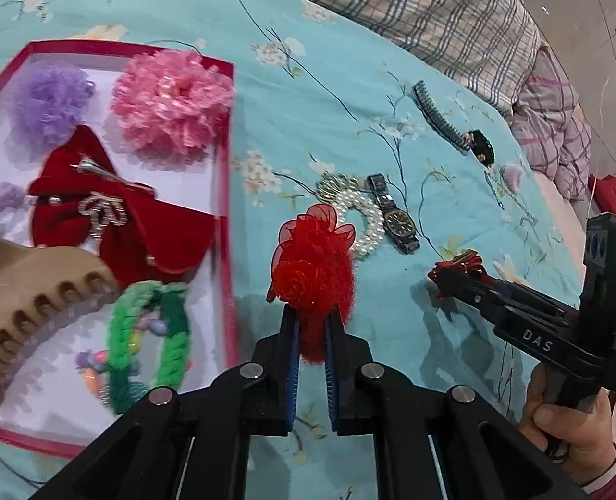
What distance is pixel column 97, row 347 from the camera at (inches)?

about 5 inches

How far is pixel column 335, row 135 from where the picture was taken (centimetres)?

about 29 centimetres

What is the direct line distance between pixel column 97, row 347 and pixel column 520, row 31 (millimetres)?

about 970 millimetres

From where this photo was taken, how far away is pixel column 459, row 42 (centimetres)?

about 48 centimetres

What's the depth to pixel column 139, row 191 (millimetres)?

about 143 millimetres

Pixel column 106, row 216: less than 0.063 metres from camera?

no

